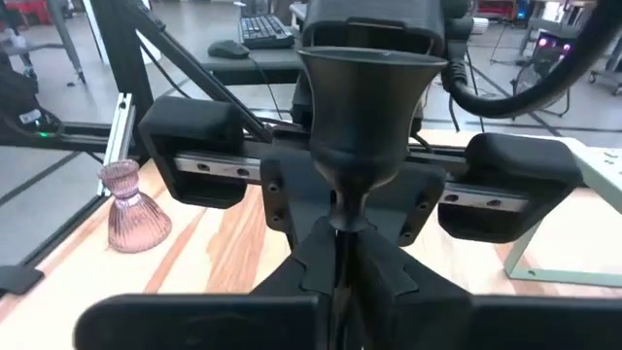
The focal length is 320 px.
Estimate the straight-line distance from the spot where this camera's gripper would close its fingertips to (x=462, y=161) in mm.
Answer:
67

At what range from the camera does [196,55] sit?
0.78m

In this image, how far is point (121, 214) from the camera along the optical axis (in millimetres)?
338

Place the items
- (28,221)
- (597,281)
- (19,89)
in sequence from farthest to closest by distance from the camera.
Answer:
(28,221), (19,89), (597,281)

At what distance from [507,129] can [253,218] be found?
104.16 inches

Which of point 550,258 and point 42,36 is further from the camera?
point 42,36

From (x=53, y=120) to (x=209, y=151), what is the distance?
57.4 centimetres

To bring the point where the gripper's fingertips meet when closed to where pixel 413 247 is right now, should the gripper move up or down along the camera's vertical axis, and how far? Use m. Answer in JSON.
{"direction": "down", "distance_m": 0.063}

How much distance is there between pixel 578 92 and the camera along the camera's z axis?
3.19 m

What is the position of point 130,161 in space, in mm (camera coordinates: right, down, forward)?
(-192, -16, 334)

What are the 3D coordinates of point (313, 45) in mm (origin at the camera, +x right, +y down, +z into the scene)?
(1, -44, 106)

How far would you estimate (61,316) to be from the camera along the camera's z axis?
11.09 inches

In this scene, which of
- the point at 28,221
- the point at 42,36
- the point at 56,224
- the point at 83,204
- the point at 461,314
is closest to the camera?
the point at 461,314

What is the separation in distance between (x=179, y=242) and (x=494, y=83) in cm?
347.0

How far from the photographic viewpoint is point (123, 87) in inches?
17.82

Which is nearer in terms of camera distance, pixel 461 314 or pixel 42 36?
pixel 461 314

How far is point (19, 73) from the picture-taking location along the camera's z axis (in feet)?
1.62

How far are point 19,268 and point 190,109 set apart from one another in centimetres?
32.1

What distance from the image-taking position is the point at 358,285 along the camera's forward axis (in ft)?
0.27

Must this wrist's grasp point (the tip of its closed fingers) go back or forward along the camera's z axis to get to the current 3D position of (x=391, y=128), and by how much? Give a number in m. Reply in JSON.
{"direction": "back", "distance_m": 0.029}

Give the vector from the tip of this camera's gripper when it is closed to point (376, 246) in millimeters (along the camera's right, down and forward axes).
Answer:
(6, -1, -30)

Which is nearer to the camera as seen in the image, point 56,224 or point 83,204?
point 56,224

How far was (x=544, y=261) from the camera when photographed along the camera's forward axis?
0.35 m

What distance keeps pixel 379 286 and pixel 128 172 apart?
1.089 ft

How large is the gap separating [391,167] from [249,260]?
0.29 m

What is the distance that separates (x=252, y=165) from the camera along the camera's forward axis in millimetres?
146

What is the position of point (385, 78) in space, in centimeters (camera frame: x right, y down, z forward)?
(1.7, -2.3, 7.2)
